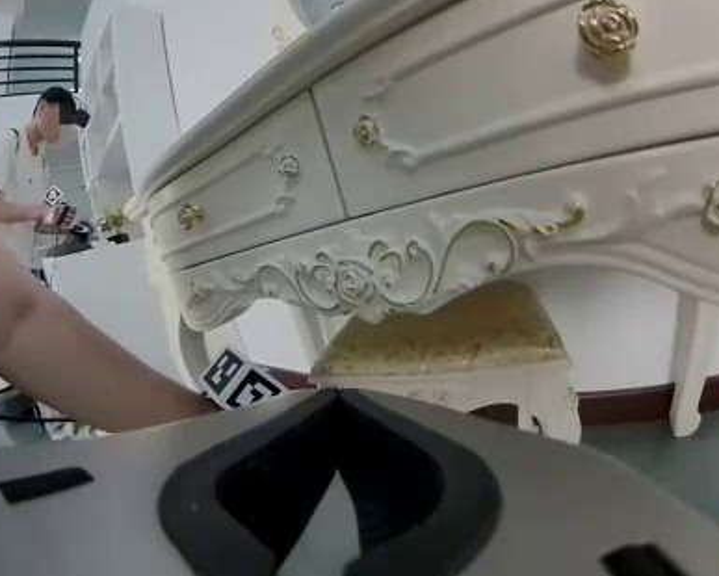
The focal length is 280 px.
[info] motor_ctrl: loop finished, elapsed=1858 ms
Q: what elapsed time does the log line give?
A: the log line gives an elapsed time of 1858 ms.
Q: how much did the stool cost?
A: i can't tell what it cost from a photo.
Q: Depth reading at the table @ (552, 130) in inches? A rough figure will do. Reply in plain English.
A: It's 5 inches away.
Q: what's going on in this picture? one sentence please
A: a gripper is in front of an ornate white piece of furniture with drawers and a cushioned stool under it, while a person wearing a headset stands in the background on the left.
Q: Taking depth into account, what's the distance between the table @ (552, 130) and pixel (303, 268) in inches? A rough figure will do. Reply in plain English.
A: My estimate is 9 inches.
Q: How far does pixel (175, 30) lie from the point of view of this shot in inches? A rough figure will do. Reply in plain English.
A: About 32 inches.
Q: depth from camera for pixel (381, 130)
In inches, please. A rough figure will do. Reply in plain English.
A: 7 inches from the camera.
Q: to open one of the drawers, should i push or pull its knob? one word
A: pull
